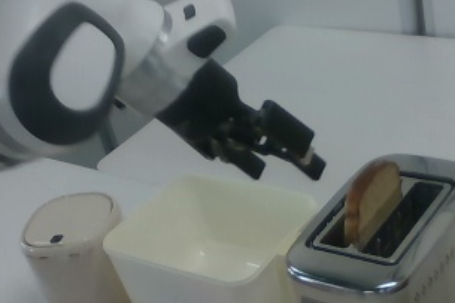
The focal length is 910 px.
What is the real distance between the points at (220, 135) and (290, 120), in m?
0.081
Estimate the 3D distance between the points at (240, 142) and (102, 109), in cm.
17.4
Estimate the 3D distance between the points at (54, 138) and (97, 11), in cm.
11.1
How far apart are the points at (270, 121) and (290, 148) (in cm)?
3.3
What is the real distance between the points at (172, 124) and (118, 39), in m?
0.117
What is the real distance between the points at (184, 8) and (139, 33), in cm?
5.6
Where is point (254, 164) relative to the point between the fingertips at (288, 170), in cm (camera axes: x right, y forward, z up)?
-3.4, 2.8, 0.7
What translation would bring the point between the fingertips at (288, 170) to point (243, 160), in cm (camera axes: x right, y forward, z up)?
-4.5, 1.9, 1.1
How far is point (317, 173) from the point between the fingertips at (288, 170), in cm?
5.2
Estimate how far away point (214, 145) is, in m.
0.869
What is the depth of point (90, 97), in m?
0.687
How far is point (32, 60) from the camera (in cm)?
66.8
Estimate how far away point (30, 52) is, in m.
0.671
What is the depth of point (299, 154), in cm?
82.0
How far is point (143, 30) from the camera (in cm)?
74.6
